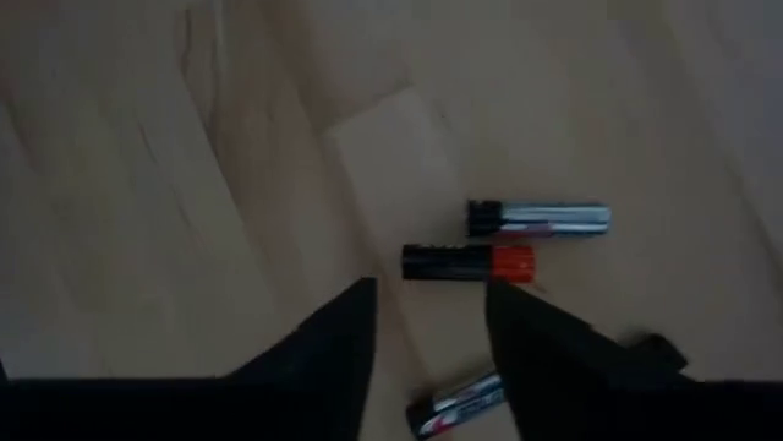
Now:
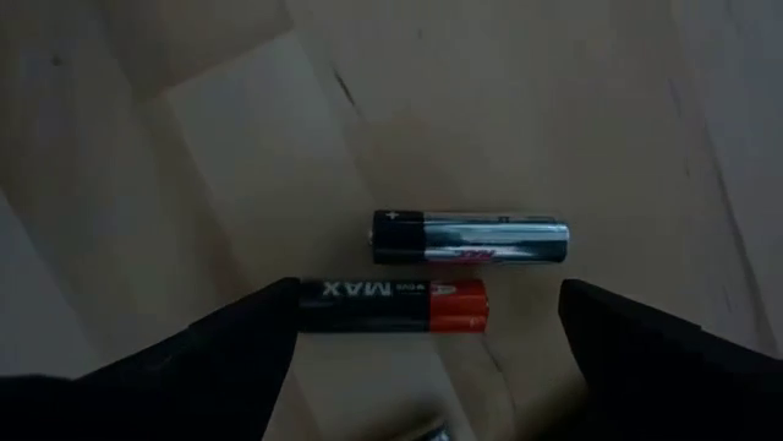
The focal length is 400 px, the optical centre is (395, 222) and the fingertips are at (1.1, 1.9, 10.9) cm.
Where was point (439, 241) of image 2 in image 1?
[513, 220]
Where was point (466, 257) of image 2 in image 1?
[531, 231]
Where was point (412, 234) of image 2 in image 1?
[494, 215]
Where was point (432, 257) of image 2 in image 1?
[506, 231]
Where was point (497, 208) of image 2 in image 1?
[557, 196]
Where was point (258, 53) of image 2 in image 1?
[390, 103]
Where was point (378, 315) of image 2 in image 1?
[461, 268]
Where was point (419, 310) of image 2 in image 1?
[487, 266]
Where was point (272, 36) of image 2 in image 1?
[399, 91]
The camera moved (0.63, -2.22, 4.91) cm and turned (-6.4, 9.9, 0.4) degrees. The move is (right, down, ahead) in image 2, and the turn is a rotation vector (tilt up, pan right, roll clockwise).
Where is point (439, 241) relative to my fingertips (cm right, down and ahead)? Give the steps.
Match in image 1: (513, 220)
Lens distortion: small
Without the rotation = (513, 220) rotated by (6.4, -9.9, -0.4) degrees = (441, 175)
Disparity in y = 175 - 241 = -66 px
Pixels from centre = 175 - 222 = -47 px
Depth = (focal length * move down - pixels from centre * move ahead) / disparity = (400 * (-2.22) - (-47) * 4.91) / (-66) = (-888 - (-230.77)) / (-66) = -657.23 / (-66) = 10.0 cm
Right of the camera = (x - centre x) * depth / focal length = (439 - 395) * 10.0 / 400 = 1.1 cm
Down from the camera = (y - centre y) * depth / focal length = (241 - 222) * 10.0 / 400 = 0.5 cm
From the fingertips = (right, down, depth) - fingertips = (1.1, 0.5, 10.0) - (1.1, 1.9, 10.9) = (0.0, -1.4, -0.9) cm
Would the fingertips close on that exact spot? maybe
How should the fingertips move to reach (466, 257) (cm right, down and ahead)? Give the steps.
Match in image 1: (531, 231)
Lens distortion: small
Without the rotation = (531, 231) rotated by (6.4, -9.9, -0.4) degrees = (458, 186)
Disparity in y = 186 - 257 = -71 px
Pixels from centre = 186 - 222 = -36 px
Depth = (focal length * move down - pixels from centre * move ahead) / disparity = (400 * (-2.22) - (-36) * 4.91) / (-71) = (-888 - (-176.76)) / (-71) = -711.24 / (-71) = 10.0 cm
Right of the camera = (x - centre x) * depth / focal length = (466 - 395) * 10.0 / 400 = 1.8 cm
Down from the camera = (y - centre y) * depth / focal length = (257 - 222) * 10.0 / 400 = 0.9 cm
From the fingertips = (right, down, depth) - fingertips = (1.8, 0.9, 10.0) - (1.1, 1.9, 10.9) = (0.7, -1.0, -0.9) cm
Would the fingertips close on that exact spot? maybe
